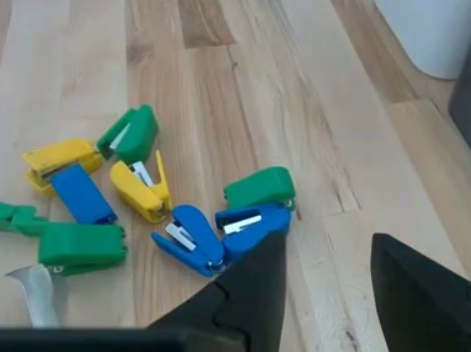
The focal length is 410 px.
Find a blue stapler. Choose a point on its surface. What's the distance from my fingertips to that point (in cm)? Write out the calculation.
Where the fingertips would meet: at (331, 247), depth ≈ 10.9 cm
Blue stapler: at (193, 246), depth ≈ 20.6 cm
Forward = object depth - fingertip depth = 20.6 - 10.9 = 9.7 cm
Right of the fingertips ≈ -6.0 cm
Down from the fingertips ≈ 1.6 cm
Total distance = √(forward² + right² + down²) = √(9.7² + (-6.0)² + 1.6²) = 11.5 cm
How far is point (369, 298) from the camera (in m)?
0.211
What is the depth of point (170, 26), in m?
0.326
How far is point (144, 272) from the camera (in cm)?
21.1
